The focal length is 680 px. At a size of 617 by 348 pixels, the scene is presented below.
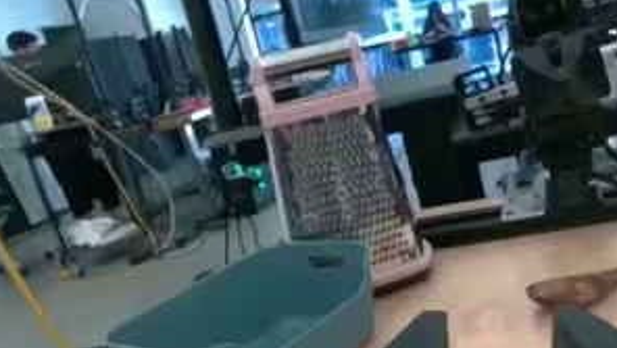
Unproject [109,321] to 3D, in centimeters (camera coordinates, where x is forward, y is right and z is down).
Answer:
(360.1, -98.5, 75.4)

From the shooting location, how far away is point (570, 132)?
683 mm

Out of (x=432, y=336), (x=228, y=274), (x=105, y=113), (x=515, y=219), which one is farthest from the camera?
(x=105, y=113)

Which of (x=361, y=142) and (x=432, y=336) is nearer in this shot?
(x=432, y=336)

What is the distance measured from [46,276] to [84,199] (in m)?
0.576

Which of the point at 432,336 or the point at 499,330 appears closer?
the point at 432,336

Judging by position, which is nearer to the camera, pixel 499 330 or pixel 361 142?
pixel 499 330

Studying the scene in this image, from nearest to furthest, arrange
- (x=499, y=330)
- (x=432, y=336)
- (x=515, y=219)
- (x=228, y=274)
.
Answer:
(x=432, y=336), (x=499, y=330), (x=228, y=274), (x=515, y=219)

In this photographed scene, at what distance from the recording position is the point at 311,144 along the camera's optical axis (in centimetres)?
68.0

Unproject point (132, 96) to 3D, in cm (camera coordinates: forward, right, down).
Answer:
(496.4, -117.7, -52.3)

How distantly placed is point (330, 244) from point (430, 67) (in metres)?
0.793

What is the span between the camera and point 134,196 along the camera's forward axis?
4966 millimetres

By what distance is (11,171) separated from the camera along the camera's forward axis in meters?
5.282

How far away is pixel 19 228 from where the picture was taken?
5.616m

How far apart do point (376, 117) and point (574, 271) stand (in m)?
0.246

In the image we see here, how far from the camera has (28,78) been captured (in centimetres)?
474.1

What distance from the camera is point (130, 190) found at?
495.0cm

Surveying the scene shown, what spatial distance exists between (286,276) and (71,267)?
4.512 metres

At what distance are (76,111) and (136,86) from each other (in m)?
0.518

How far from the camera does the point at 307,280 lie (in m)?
0.654

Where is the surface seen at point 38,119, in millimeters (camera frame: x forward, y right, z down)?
(4734, -1700, -339)

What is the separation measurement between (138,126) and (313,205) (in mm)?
4203

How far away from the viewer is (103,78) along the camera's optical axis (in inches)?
190.67
